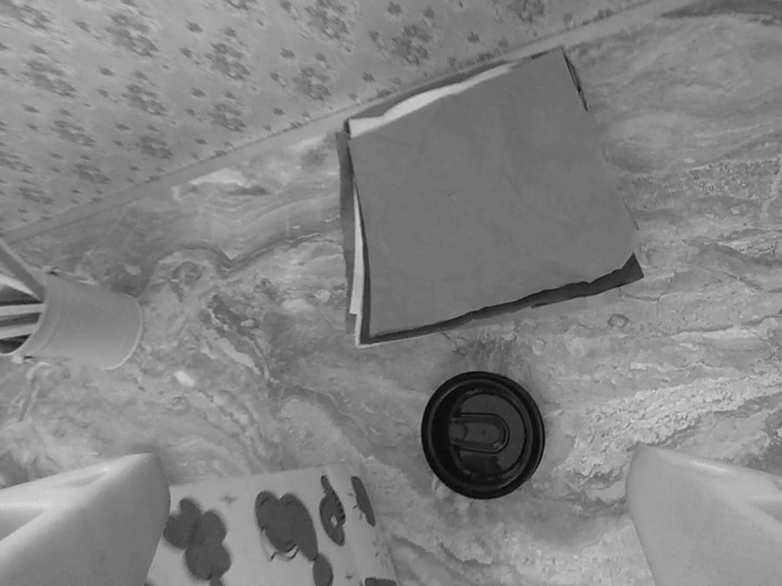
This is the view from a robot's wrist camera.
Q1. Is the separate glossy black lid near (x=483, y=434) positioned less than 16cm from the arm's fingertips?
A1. nope

